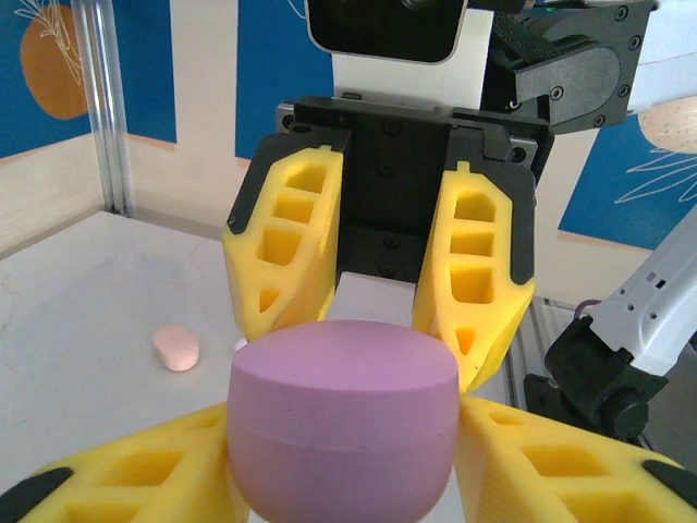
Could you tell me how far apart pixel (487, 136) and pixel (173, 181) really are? 764mm
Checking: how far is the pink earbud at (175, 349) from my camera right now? 468mm
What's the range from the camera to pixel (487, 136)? 130mm
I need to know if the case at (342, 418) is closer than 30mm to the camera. nope
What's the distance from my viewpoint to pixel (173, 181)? 791mm
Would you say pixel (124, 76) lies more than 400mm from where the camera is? yep
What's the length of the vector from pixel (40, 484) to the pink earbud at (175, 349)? 440mm
